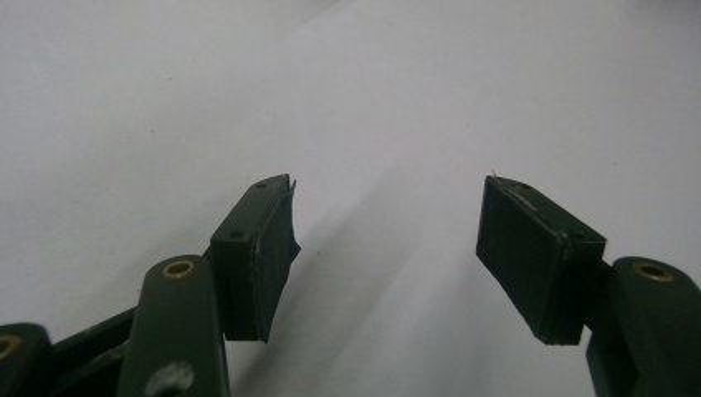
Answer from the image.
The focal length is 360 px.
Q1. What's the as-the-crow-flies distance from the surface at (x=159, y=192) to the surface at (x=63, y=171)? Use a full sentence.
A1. The vector from the surface at (x=159, y=192) to the surface at (x=63, y=171) has a length of 34 mm.

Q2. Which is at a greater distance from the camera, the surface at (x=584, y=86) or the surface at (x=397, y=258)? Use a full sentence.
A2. As for the surface at (x=584, y=86) and the surface at (x=397, y=258), the farther away is the surface at (x=584, y=86).

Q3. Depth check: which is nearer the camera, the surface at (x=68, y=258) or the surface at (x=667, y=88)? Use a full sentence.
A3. In the comparison between the surface at (x=68, y=258) and the surface at (x=667, y=88), the closer to the camera is the surface at (x=68, y=258).

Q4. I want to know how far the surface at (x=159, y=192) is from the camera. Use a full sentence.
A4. The distance from the camera to the surface at (x=159, y=192) is 128 mm.

